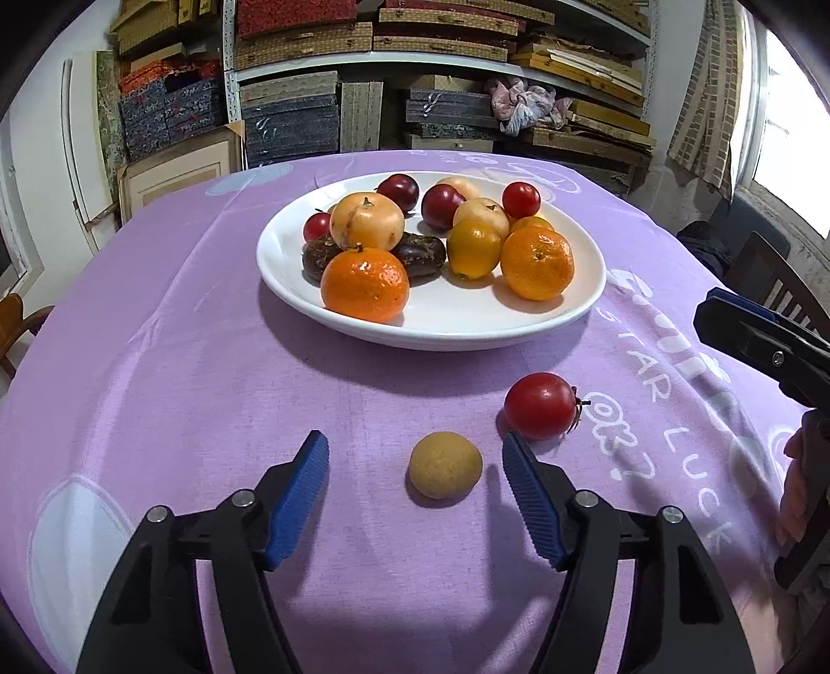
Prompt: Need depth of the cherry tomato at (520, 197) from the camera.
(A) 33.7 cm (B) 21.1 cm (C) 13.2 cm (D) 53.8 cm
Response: (B) 21.1 cm

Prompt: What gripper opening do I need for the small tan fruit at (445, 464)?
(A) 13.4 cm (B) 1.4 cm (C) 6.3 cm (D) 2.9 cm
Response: (D) 2.9 cm

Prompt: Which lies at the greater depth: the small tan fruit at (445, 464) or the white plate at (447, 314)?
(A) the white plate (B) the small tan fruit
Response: (A) the white plate

